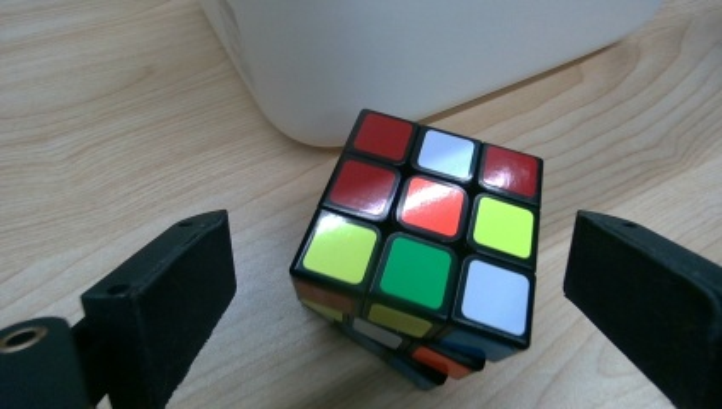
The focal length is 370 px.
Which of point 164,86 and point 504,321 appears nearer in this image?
point 504,321

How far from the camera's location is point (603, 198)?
0.565 feet

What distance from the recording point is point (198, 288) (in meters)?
0.075

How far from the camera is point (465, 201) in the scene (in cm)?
9.8

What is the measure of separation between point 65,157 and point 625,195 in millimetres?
259

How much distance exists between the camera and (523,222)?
0.096 metres

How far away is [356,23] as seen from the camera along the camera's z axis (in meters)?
0.109

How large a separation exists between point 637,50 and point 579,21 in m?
0.093

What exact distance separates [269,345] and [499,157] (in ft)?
0.322

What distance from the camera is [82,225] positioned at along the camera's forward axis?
0.148 m

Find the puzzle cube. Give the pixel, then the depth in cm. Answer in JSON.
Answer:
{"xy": [426, 247], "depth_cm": 9.0}

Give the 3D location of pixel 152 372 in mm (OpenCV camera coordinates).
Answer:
(-35, 28, 61)

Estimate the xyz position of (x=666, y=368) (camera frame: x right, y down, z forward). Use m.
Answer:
(0.054, 0.029, 0.065)

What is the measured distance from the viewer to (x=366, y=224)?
9.2cm

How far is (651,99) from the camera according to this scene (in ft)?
0.690

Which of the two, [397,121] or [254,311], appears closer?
[397,121]

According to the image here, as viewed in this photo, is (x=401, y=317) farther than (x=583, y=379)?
No

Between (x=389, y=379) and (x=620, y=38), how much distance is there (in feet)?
0.761
